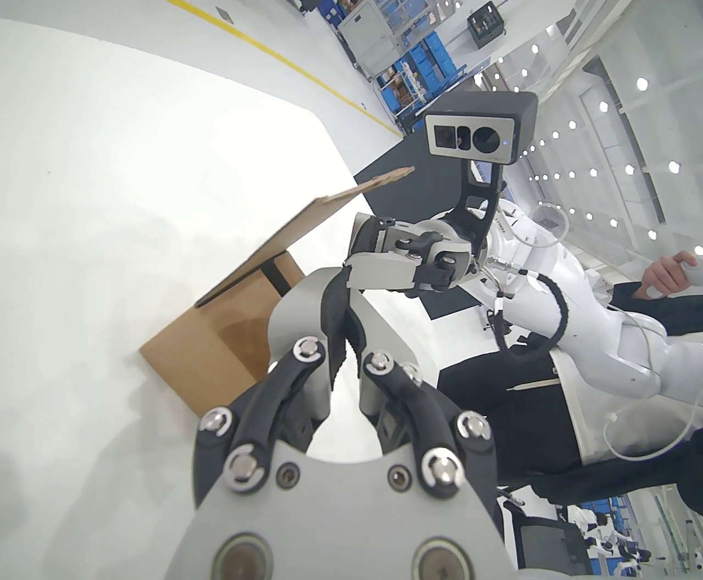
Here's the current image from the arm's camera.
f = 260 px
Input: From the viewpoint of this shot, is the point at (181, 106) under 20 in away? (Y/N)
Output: Y
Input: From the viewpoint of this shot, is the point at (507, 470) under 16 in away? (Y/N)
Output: N
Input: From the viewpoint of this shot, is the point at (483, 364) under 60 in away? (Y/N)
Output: Y
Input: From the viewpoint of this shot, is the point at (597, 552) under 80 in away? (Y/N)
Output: N
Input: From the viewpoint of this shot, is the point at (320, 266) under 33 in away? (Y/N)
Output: Y
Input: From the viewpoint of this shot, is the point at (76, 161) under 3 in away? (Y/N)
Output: N
